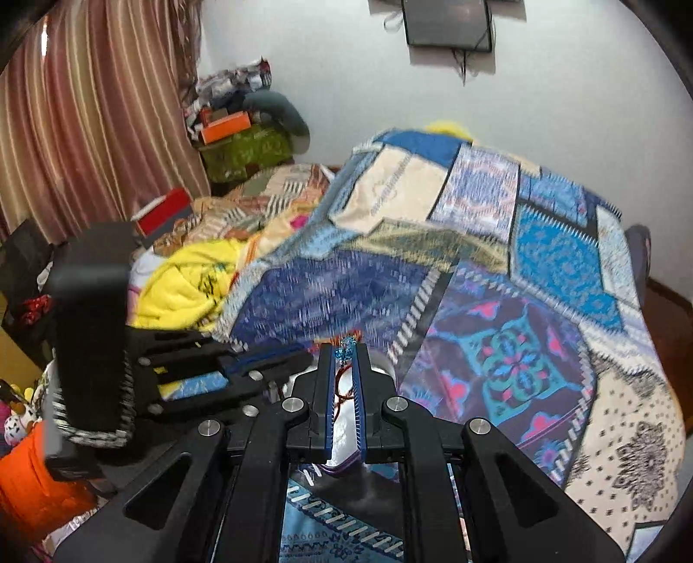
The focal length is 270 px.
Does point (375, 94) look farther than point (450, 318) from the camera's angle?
Yes

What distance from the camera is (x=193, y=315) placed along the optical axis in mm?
413

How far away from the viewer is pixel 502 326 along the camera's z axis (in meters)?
0.221

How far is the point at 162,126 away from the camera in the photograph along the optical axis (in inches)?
47.88

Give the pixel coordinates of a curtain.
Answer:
(87, 108)

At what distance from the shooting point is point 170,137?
1282 millimetres

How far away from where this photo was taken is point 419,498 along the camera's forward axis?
4.1 centimetres

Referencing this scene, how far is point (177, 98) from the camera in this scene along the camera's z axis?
1.208 m

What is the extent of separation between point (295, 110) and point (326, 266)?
1.454 metres

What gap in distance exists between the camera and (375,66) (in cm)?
102.2

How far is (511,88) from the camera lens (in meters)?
0.765

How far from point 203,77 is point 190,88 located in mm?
325

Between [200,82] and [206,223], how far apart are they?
1.231 m

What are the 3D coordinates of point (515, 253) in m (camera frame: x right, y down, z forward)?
(0.303, -0.057, 0.382)

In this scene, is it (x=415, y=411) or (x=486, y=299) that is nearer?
(x=415, y=411)

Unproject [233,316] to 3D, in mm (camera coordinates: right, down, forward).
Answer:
(-134, 39, 324)

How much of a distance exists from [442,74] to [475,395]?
1.358 meters

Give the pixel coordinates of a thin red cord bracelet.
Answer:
[342,386]

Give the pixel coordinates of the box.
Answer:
(342, 429)

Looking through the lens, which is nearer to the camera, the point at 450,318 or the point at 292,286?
the point at 450,318
